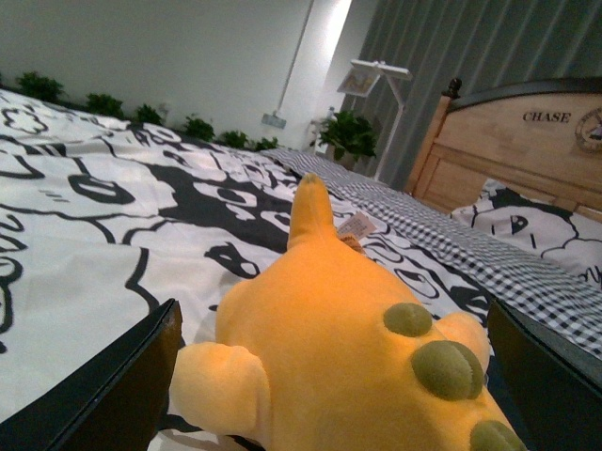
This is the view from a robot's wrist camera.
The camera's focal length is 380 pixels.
Operator question: is the black-and-white bedcover at (94, 225) on the right of the gripper? (yes/no)
No

Please report the up or down distance, in the wrist camera image, between the gripper's pointing line and the orange-yellow plush toy at (321, 375). Give it in cm.
Shift 5.8 centimeters down to line up.

How far ahead of the fingertips, along the gripper's axis, is the orange-yellow plush toy at (321, 375) (cm)?
It's 2.6 centimeters.

